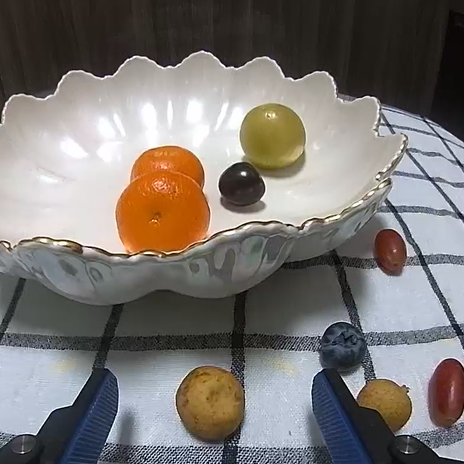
If I stand where the camera is, which way do I move my hand to go from the dark cherry at (240,184) to the blueberry, left or right?
right
Would nudging the blueberry leftward in the camera's view give it more room from the tan longan?
no
Ranking the objects by how close they appear to the image's bottom edge, closest first, does the dark cherry at (240,184) rank above the blueberry?
no
Pulled directly away from the camera, would the dark cherry at (240,184) lead the way ahead of the tan longan?
yes
Suppose the picture is mirrored top-to-bottom. Is the pale green fruit at (272,135) then to the left or right of the oblong red fruit at (447,391)?
left
Tapping the oblong red fruit at (447,391) on its right edge sends it which way, away from the centre or toward the centre of the image?
toward the centre
